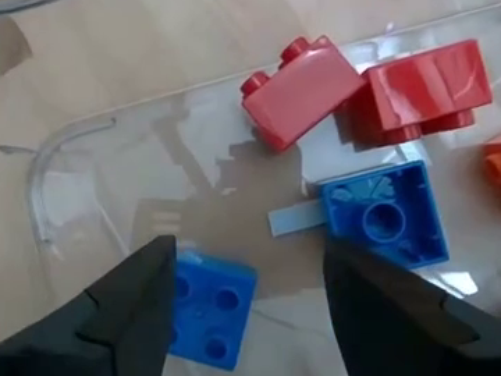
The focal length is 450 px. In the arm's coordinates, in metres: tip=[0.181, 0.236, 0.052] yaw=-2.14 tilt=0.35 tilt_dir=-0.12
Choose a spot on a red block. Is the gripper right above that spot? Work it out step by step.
Red block: pixel (292, 99)
Going straight down, the gripper lands at: (261, 216)
Gap right in the picture ≈ 0.010 m
Gap up in the picture ≈ 0.040 m
Picture right, in the arm's axes = (cos(yaw), sin(yaw)) = (cos(-2.14), sin(-2.14)) = (-0.539, -0.842)
Picture up, in the arm's axes = (-sin(yaw), cos(yaw)) = (0.842, -0.539)
Move = gap right × picture right + gap up × picture up = 0.010 × (-0.539, -0.842) + 0.040 × (0.842, -0.539) = (0.028, -0.030) m
Goal = tip + move = (0.181, 0.236) + (0.028, -0.030) = (0.209, 0.206) m
Length of the move = √(0.028² + (-0.030)²) = 0.041 m
Lined up (within 0.02 m)? 0.041 ≥ 0.02, so no
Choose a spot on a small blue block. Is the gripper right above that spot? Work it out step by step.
Small blue block: pixel (215, 282)
Going straight down, the gripper lands at: (261, 216)
Gap right in the picture ≈ -0.014 m
Gap up in the picture ≈ -0.019 m
Picture right, in the arm's axes = (cos(yaw), sin(yaw)) = (cos(-2.14), sin(-2.14)) = (-0.539, -0.842)
Picture up, in the arm's axes = (-sin(yaw), cos(yaw)) = (0.842, -0.539)
Move = gap right × picture right + gap up × picture up = -0.014 × (-0.539, -0.842) + (-0.019) × (0.842, -0.539) = (-0.008, 0.022) m
Goal = tip + move = (0.181, 0.236) + (-0.008, 0.022) = (0.173, 0.258) m
Length of the move = √((-0.008)² + 0.022²) = 0.023 m
Lined up (within 0.02 m)? 0.023 ≥ 0.02, so no
